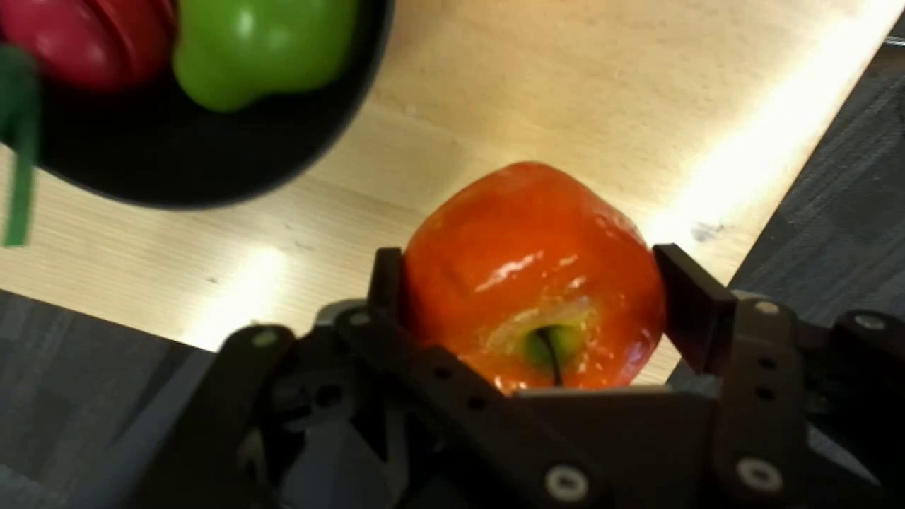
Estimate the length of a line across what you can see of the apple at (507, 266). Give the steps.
Real size ≈ 7.4 cm
Edges: (425, 219), (653, 350)
Apparent size = √((653 − 425)² + (350 − 219)²) = 263 px
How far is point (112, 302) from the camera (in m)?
0.303
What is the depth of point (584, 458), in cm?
6.9
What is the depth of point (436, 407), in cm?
8.3
